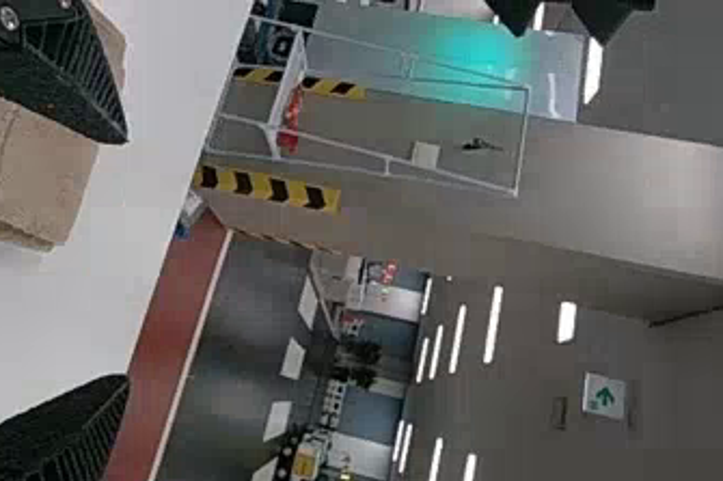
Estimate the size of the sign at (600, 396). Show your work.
True size ≈ 23.7 cm
Opposite edges: (583, 396), (624, 396)
Size in pixels = 624 − 583 = 41 px
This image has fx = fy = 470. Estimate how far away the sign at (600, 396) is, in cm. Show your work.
Distance from the camera = focal length × true size ÷ size in pixels = 470 × 23.7 ÷ 41 = 271.7 cm
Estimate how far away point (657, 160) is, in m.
2.202
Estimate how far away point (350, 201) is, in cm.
231.2
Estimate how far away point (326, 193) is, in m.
2.325
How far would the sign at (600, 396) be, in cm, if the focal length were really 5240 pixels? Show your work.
Distance from the camera = focal length × true size ÷ size in pixels = 5240 × 23.7 ÷ 41 = 3029.0 cm
